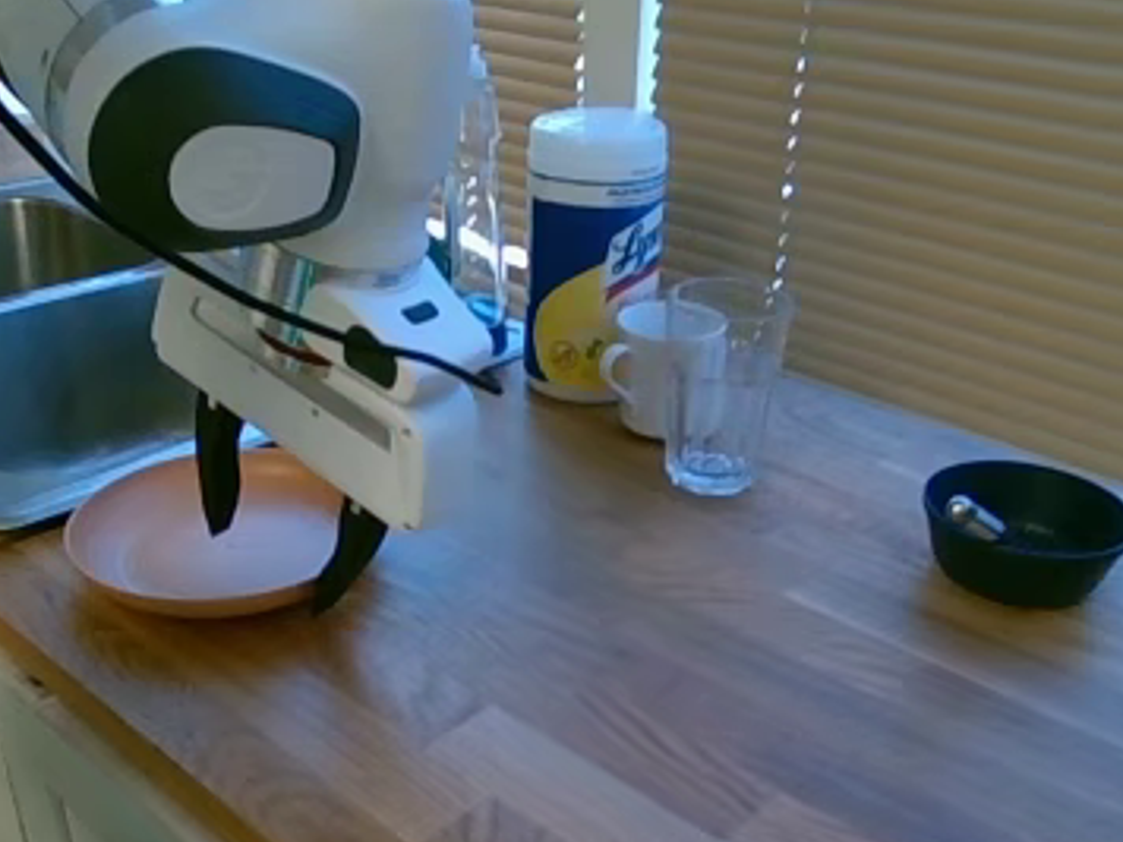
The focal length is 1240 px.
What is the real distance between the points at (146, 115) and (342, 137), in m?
0.078
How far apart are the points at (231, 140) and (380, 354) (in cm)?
12.2
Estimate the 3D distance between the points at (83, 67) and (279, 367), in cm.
19.1
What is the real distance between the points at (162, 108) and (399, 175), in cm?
11.3
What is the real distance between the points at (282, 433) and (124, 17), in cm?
22.7
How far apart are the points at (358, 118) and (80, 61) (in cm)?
10.6
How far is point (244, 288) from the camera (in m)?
0.588
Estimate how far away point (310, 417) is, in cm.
62.8
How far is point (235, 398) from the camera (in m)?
0.657
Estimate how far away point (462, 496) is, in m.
0.625
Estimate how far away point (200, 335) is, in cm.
65.5
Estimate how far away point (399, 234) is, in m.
0.560
